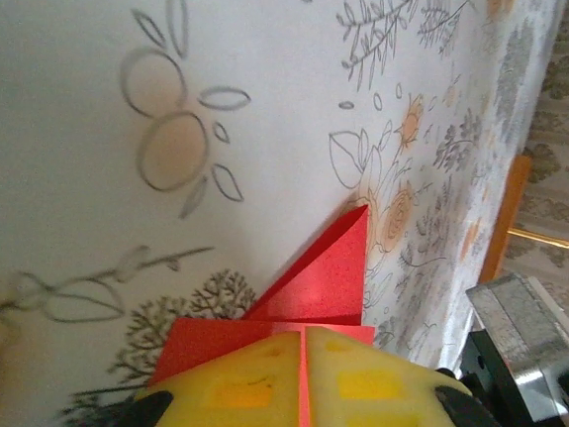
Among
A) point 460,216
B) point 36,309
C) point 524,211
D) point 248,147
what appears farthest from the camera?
point 524,211

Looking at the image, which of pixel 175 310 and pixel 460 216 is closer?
pixel 175 310

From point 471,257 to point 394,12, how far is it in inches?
13.96

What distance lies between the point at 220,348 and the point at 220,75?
0.051 metres

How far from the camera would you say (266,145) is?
0.075 metres

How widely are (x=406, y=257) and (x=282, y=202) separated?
0.117m

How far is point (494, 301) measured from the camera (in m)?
0.146

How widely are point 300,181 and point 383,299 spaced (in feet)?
0.334

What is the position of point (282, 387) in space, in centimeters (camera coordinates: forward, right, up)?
(6.5, 0.0, -2.9)

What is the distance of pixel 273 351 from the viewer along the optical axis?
0.079m

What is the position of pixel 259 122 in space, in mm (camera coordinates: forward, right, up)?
(71, -5, 17)

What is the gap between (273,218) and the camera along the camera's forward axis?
0.083 m

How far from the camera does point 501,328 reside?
13.8 cm

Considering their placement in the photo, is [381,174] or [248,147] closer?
[248,147]

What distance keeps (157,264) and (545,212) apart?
29.70 inches

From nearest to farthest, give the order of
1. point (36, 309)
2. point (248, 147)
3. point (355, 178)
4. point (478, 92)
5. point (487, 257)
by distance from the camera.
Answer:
point (36, 309)
point (248, 147)
point (355, 178)
point (478, 92)
point (487, 257)

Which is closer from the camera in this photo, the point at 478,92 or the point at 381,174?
the point at 381,174

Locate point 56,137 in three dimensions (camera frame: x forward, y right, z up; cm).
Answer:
(4.4, -2.6, 0.9)

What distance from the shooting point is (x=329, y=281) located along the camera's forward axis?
0.105m

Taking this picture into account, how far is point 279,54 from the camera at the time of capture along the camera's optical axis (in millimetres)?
70

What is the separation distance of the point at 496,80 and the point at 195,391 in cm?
27.3

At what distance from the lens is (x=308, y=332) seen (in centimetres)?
8.7

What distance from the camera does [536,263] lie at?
0.667m
